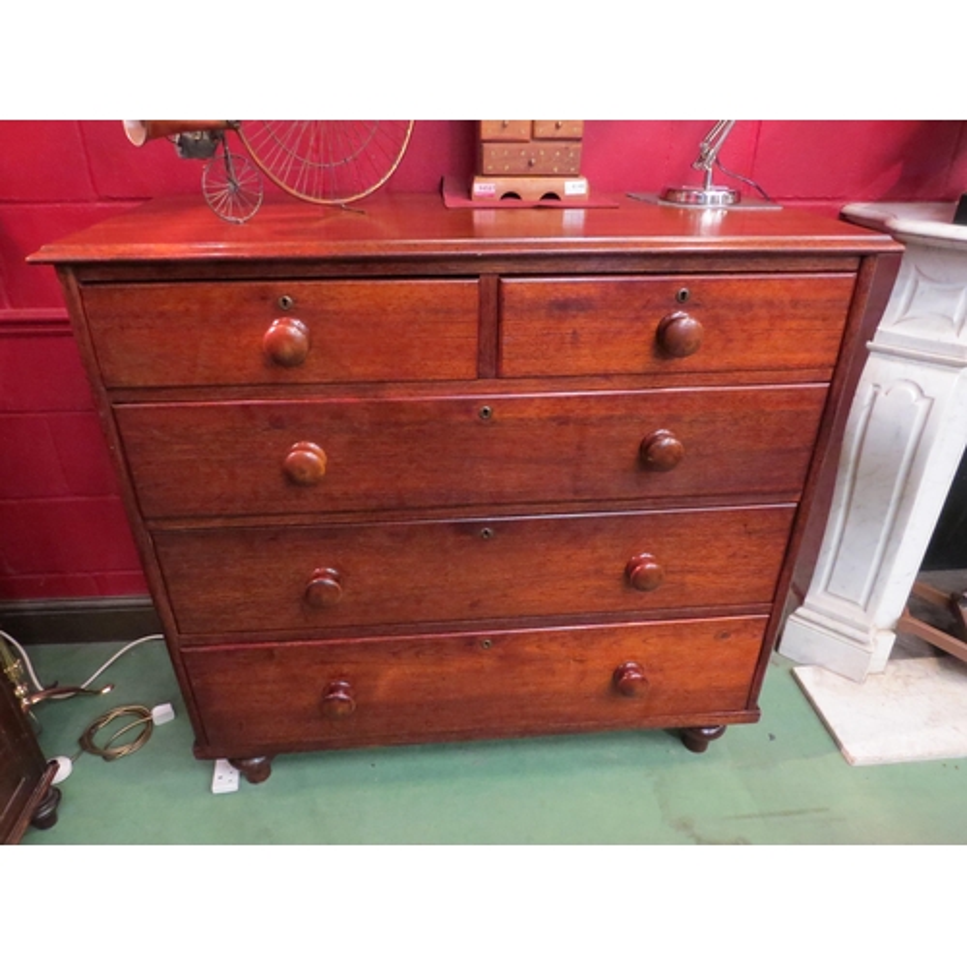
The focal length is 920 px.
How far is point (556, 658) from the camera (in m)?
1.60
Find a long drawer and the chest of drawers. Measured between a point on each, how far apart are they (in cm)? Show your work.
Long drawer: at (470, 449), depth ≈ 140.2 cm
Chest of drawers: at (465, 457), depth ≈ 140.6 cm
Gap across the image ≈ 1.5 cm
Depth gap = 140.6 − 140.2 = 0.4 cm
Distance = √(gap across the image² + depth gap²) = √(1.5² + 0.4²) = 1.6 cm
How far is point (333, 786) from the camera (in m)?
1.71
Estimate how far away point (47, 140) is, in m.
1.63
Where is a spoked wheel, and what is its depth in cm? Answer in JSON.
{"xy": [327, 155], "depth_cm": 169.3}
